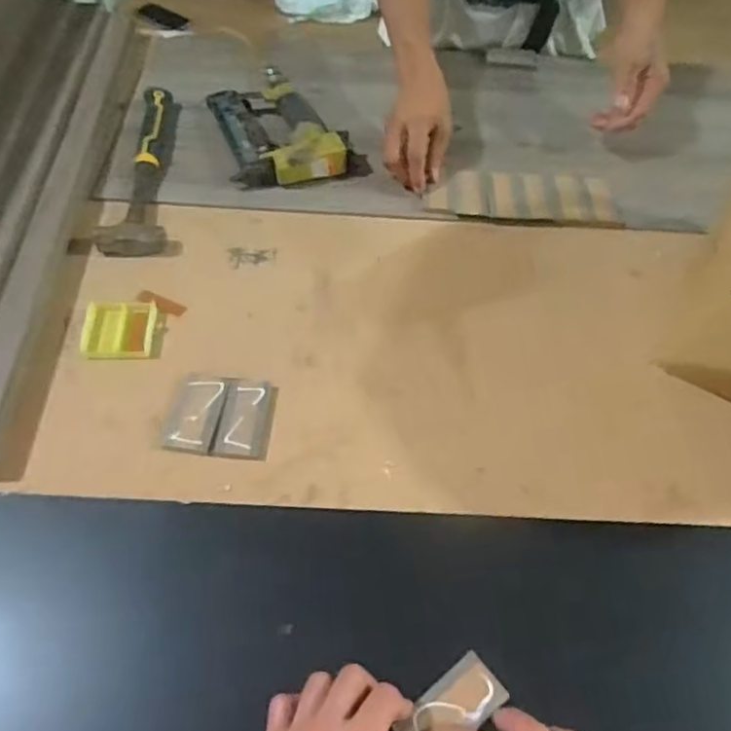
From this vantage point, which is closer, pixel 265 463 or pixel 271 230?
pixel 265 463

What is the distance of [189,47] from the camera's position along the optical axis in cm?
87.6

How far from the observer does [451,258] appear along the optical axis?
711mm

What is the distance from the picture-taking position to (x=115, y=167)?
0.73 meters

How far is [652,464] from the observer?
1.908 ft

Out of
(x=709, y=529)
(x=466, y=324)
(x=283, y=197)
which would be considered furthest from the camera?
(x=283, y=197)

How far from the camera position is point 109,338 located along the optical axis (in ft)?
2.06

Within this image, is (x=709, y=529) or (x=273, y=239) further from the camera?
(x=273, y=239)

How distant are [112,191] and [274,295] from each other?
0.23 m

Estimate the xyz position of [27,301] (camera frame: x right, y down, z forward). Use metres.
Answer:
(-0.328, -0.062, 0.620)

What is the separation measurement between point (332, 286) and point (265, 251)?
0.09m

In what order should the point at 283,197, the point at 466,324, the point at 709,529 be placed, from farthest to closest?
1. the point at 283,197
2. the point at 466,324
3. the point at 709,529

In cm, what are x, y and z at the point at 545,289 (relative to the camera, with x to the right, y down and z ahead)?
(20.0, -8.4, 70.2)

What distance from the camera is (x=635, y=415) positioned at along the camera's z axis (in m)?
0.61

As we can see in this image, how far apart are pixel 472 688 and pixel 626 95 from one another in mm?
678

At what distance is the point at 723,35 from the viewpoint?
1983 millimetres

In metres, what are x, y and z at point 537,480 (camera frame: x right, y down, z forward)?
(0.156, 0.104, 0.573)

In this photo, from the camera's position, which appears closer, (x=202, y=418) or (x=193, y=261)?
(x=202, y=418)

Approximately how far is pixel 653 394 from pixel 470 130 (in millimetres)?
420

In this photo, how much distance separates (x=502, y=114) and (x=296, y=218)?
319 millimetres

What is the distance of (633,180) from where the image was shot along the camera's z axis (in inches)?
32.78

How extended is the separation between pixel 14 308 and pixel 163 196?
0.21 meters

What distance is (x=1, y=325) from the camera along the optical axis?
59.6 cm
